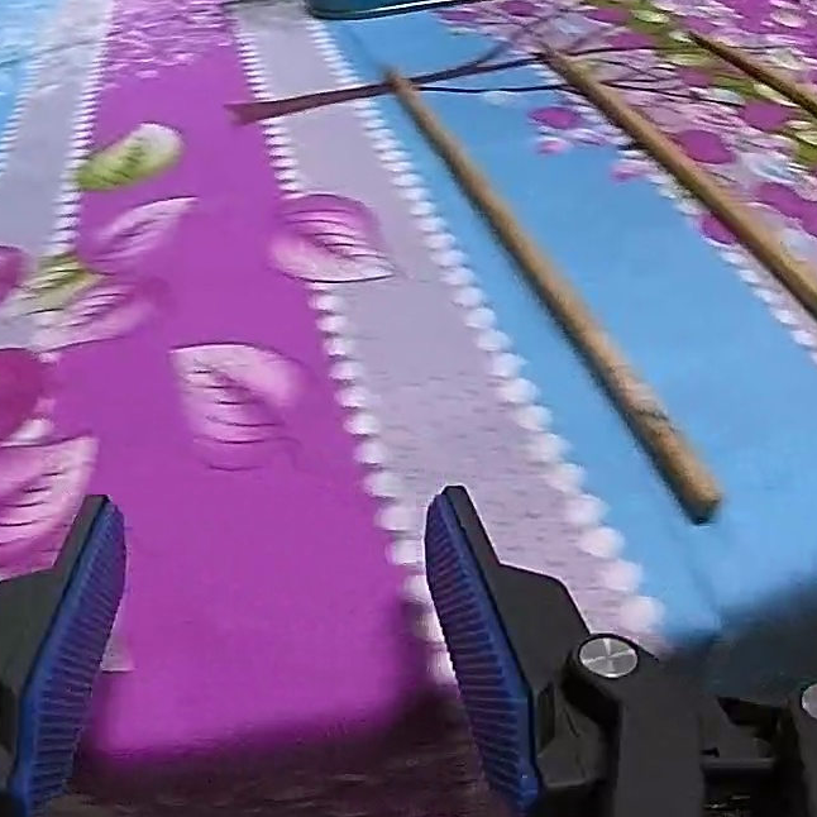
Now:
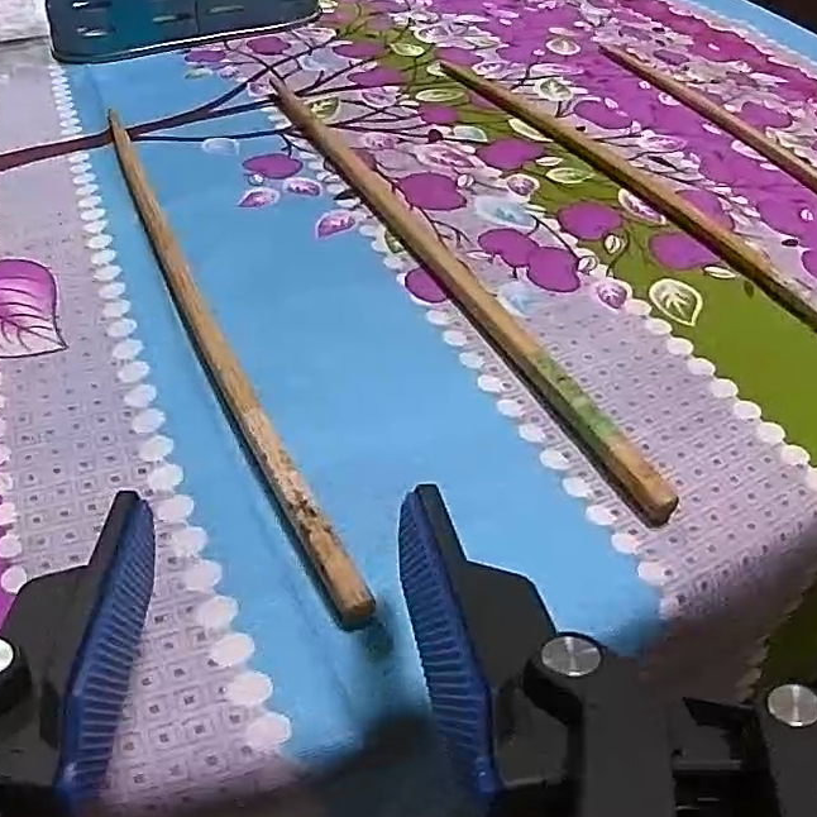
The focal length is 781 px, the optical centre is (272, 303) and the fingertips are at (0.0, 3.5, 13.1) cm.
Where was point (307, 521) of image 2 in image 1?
[658, 427]
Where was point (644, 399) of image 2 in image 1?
out of view
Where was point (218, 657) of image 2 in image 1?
[589, 548]
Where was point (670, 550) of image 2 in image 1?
out of view
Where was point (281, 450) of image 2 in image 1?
[624, 366]
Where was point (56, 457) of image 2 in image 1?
[403, 372]
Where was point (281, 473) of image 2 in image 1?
[628, 385]
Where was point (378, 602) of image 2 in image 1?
[723, 499]
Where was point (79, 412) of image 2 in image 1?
[419, 332]
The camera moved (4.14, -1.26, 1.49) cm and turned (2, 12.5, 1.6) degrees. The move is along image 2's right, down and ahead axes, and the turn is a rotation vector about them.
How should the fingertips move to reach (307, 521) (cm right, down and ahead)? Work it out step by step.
In image 1: (658, 427)
Lens distortion: too large to triangulate
Depth by eye ~ 14.6 cm
Right of the camera = (x - centre x) * depth / focal length = (307 - 272) * 14.6 / 781 = 0.7 cm
Down from the camera = (y - centre y) * depth / focal length = (521 - 303) * 14.6 / 781 = 4.1 cm
Offset = (right, down, depth) - fingertips = (0.7, 4.1, 14.6) - (0.0, 3.5, 13.1) = (0.7, 0.6, 1.5) cm
Is that point where the fingertips would close? maybe
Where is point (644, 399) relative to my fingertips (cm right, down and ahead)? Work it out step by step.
In image 1: out of view, so can't triangulate
Depth by eye ~ 17.2 cm
Right of the camera ~ 9.0 cm
Down from the camera ~ 2.3 cm
Offset = (right, down, depth) - fingertips = (9.0, 2.3, 17.2) - (0.0, 3.5, 13.1) = (9.0, -1.2, 4.1) cm
Is that point where the fingertips would close? no
